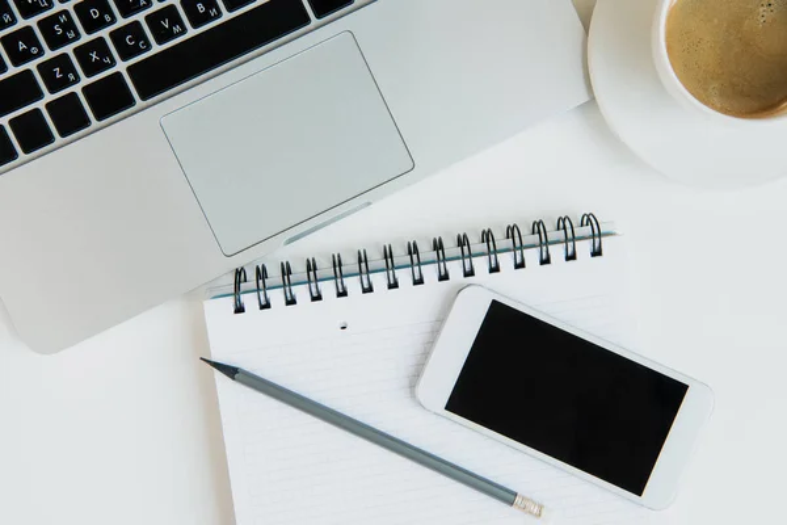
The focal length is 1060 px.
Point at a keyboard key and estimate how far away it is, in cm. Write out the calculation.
Pixel: (108, 96)
Edge pixels: (88, 103), (130, 89)
Span in pixels = √((130 − 88)² + (103 − 89)²) = 44 px
True span ≈ 2.0 cm
Distance from the camera = focal length × true span / span in pixels = 1060 × 2.0 / 44 = 48.2 cm
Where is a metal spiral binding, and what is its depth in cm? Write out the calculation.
Pixel: (416, 263)
Edge pixels: (232, 294), (602, 231)
Span in pixels = √((602 − 232)² + (294 − 231)²) = 375 px
True span ≈ 18.9 cm
Distance from the camera = focal length × true span / span in pixels = 1060 × 18.9 / 375 = 53.4 cm
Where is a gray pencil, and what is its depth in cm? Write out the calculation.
Pixel: (382, 439)
Edge pixels: (201, 357), (544, 515)
Span in pixels = √((544 − 201)² + (515 − 357)²) = 378 px
True span ≈ 18.9 cm
Distance from the camera = focal length × true span / span in pixels = 1060 × 18.9 / 378 = 53.0 cm
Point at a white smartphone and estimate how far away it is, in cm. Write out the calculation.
Pixel: (565, 397)
Edge pixels: (437, 339), (689, 452)
Span in pixels = √((689 − 437)² + (452 − 339)²) = 276 px
True span ≈ 13.8 cm
Distance from the camera = focal length × true span / span in pixels = 1060 × 13.8 / 276 = 53.0 cm
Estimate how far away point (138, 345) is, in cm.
54.4
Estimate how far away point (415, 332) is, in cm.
53.7
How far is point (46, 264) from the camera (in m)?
0.51
